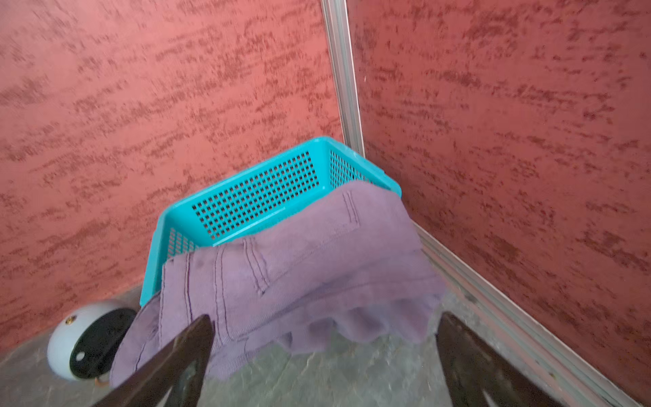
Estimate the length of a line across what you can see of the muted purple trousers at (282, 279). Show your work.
True span ≈ 31.8 cm
Endpoints: (145, 305), (425, 254)
Apparent span = √((425 − 145)² + (305 − 254)²) = 285 px
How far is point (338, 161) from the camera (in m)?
0.448
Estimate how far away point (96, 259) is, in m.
0.423
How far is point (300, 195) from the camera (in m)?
0.512
